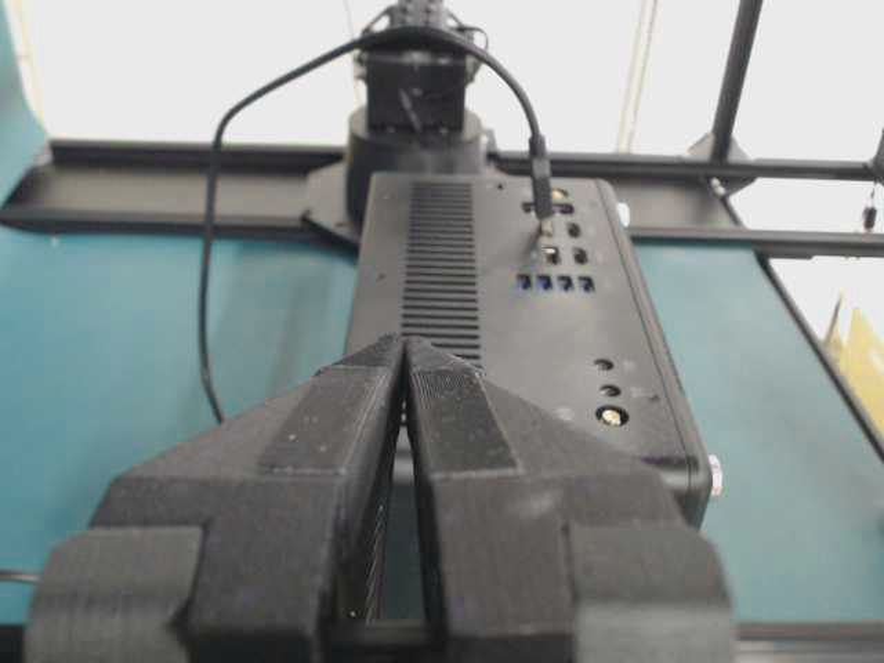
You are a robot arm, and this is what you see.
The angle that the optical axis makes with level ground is 35 degrees.
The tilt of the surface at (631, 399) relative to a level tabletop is 2 degrees.
